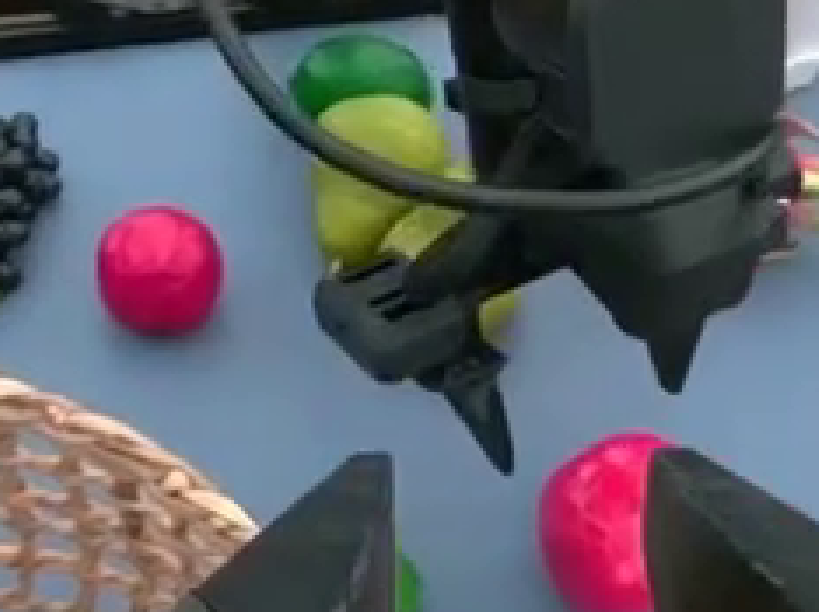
Operator: Tap the round red apple @ (x=159, y=243) on its right side, camera view. Does the round red apple @ (x=159, y=243) end up farther or closer, relative to the green lime @ (x=358, y=64)?
Robot: Farther.
Operator: If a robot asked for the rightmost of the round red apple @ (x=159, y=243) and the green lime @ (x=358, y=64) picked the round red apple @ (x=159, y=243), did it make a mistake?
Robot: Yes.
